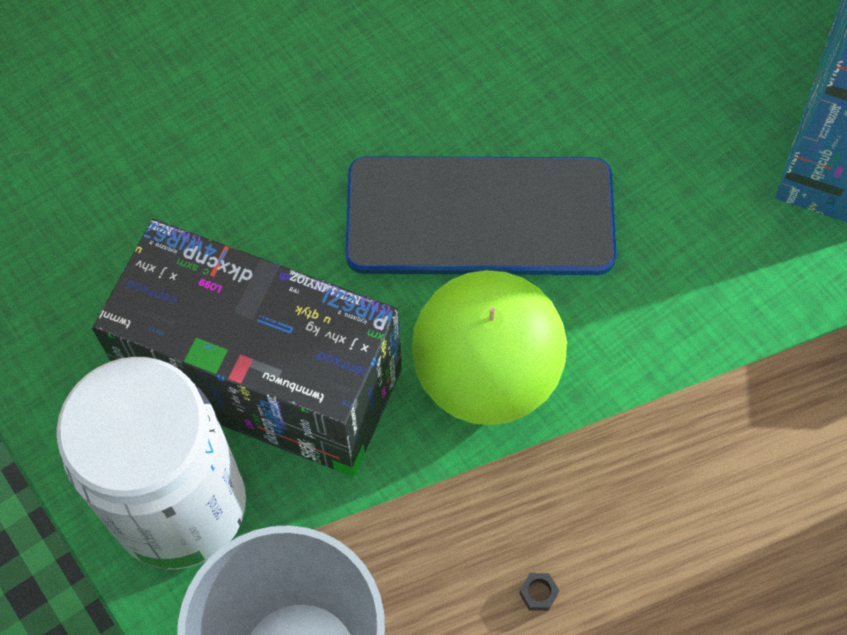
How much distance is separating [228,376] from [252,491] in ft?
0.273

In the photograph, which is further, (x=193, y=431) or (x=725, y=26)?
(x=725, y=26)

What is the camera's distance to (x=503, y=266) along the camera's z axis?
705mm

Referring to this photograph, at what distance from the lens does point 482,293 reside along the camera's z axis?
633 mm

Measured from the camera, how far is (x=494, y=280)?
64.0 cm

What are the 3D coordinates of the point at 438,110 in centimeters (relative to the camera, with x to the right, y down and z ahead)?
(0.9, -11.5, 75.3)

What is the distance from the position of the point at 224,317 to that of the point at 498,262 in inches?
6.28

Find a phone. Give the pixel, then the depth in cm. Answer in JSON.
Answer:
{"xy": [480, 215], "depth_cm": 71.7}

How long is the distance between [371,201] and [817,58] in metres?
0.268

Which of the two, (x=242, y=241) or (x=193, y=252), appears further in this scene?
(x=242, y=241)

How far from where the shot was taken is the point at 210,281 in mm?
625

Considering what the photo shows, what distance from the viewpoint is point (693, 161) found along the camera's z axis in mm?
739

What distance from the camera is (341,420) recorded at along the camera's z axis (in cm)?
59.7

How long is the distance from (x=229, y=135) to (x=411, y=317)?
149 millimetres

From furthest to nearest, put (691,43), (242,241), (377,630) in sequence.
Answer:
(691,43)
(242,241)
(377,630)

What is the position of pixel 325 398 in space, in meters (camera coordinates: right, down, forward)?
(-0.044, 0.036, 0.602)

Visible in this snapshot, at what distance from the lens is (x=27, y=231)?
0.724 m

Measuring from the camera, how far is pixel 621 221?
2.376 feet

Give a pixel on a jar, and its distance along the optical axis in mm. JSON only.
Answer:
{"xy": [152, 461], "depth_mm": 546}
